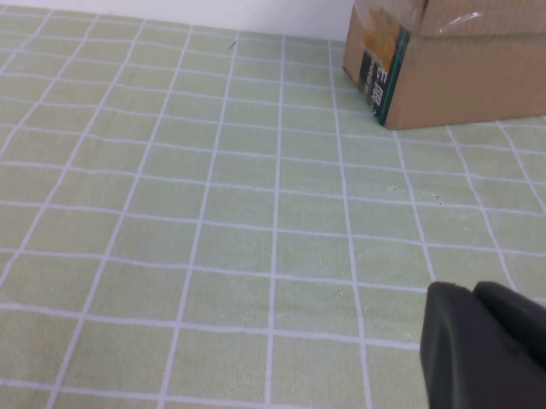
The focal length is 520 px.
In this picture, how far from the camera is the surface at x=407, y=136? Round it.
43 centimetres.
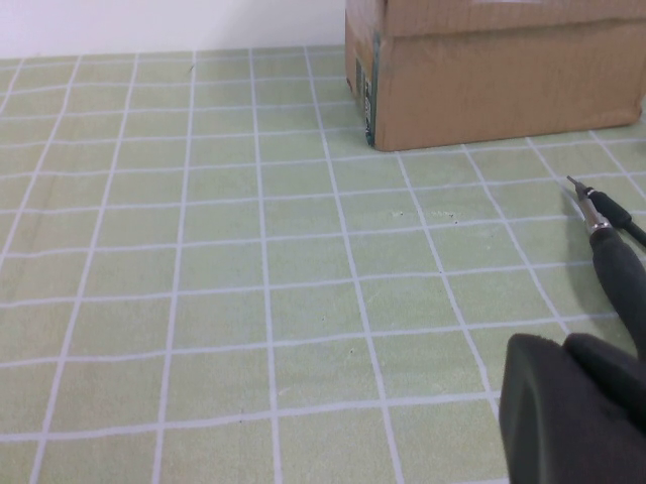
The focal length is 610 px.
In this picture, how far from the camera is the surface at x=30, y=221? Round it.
38 centimetres.
